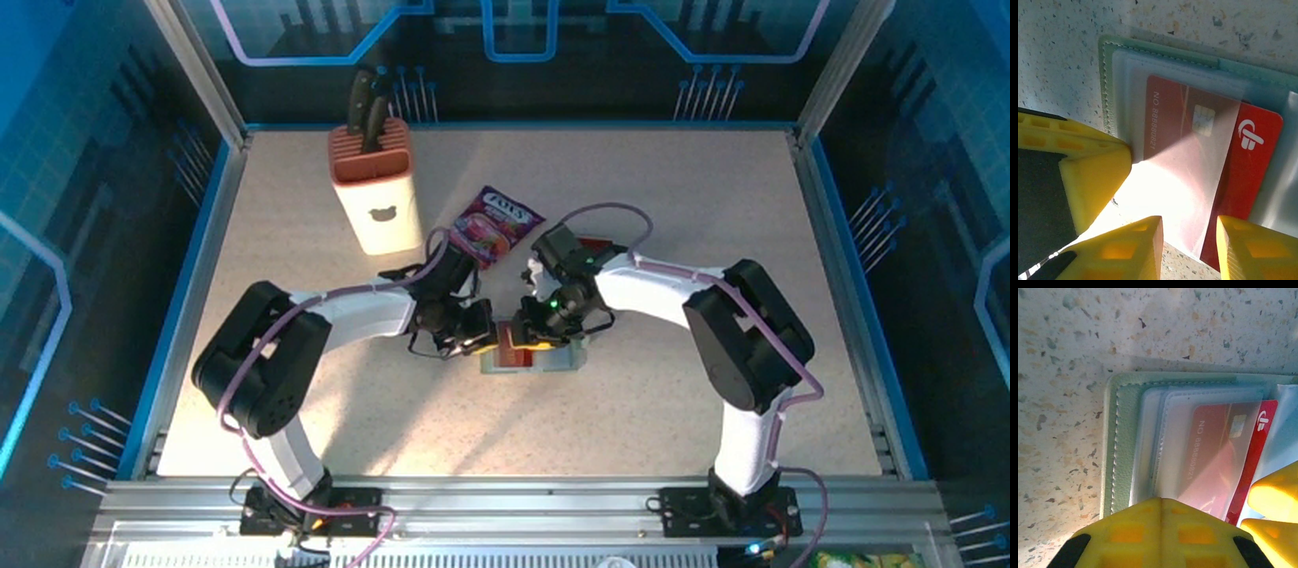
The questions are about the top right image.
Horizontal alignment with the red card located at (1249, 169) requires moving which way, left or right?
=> Hmm, right.
